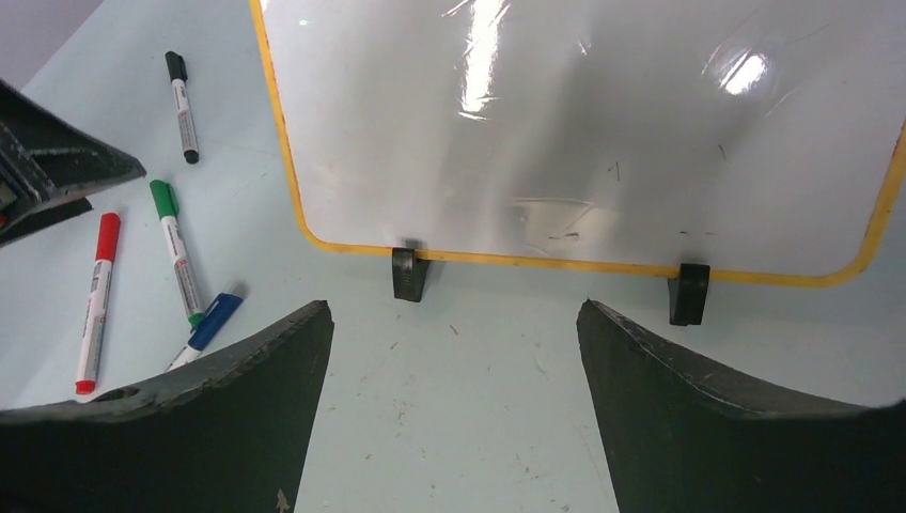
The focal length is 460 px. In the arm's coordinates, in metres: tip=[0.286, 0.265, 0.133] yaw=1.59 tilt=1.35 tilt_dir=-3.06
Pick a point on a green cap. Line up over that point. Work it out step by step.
Green cap: at (161, 191)
Going straight down, the gripper lands at: (509, 382)
Gap right in the picture ≈ -0.264 m
Gap up in the picture ≈ 0.154 m
Picture right, in the arm's axes = (cos(yaw), sin(yaw)) = (cos(1.59), sin(1.59)) = (-0.019, 1.000)
Picture up, in the arm's axes = (-sin(yaw), cos(yaw)) = (-1.000, -0.019)
Move = gap right · picture right + gap up · picture up = -0.264 · (-0.019, 1.000) + 0.154 · (-1.000, -0.019) = (-0.149, -0.267) m
New position = tip + move = (0.286, 0.265) + (-0.149, -0.267) = (0.137, -0.002) m
Distance to move = √((-0.149)² + (-0.267)²) = 0.306 m
Lined up to begin with (within 0.02 m)? 0.306 ≥ 0.02, so no
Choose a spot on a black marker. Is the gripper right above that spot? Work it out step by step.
Black marker: at (174, 59)
Going straight down, the gripper lands at: (509, 382)
Gap right in the picture ≈ -0.294 m
Gap up in the picture ≈ 0.302 m
Picture right, in the arm's axes = (cos(yaw), sin(yaw)) = (cos(1.59), sin(1.59)) = (-0.019, 1.000)
Picture up, in the arm's axes = (-sin(yaw), cos(yaw)) = (-1.000, -0.019)
Move = gap right · picture right + gap up · picture up = -0.294 · (-0.019, 1.000) + 0.302 · (-1.000, -0.019) = (-0.296, -0.300) m
New position = tip + move = (0.286, 0.265) + (-0.296, -0.300) = (-0.010, -0.035) m
Distance to move = √((-0.296)² + (-0.300)²) = 0.421 m
Lined up (within 0.02 m)? 0.421 ≥ 0.02, so no
